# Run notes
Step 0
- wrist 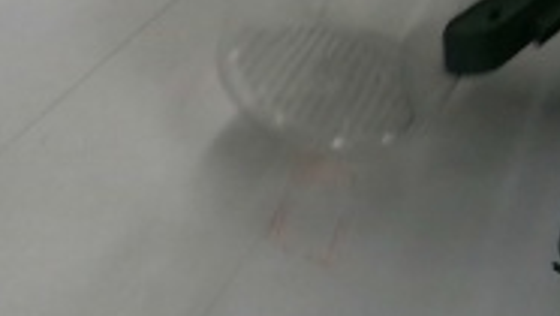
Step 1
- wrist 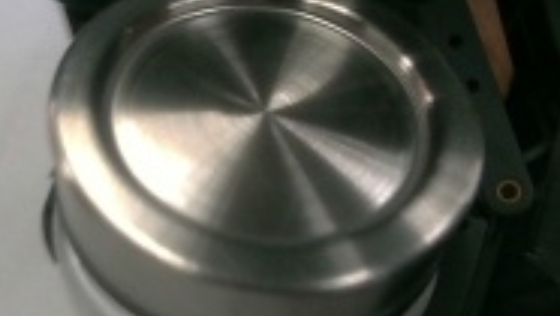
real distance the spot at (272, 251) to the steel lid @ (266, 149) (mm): 18
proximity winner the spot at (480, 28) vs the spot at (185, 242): spot at (185, 242)
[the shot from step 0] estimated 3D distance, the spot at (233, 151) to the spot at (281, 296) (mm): 61
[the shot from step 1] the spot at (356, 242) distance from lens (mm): 98
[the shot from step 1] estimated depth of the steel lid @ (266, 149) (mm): 105
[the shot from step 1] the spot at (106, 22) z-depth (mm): 114
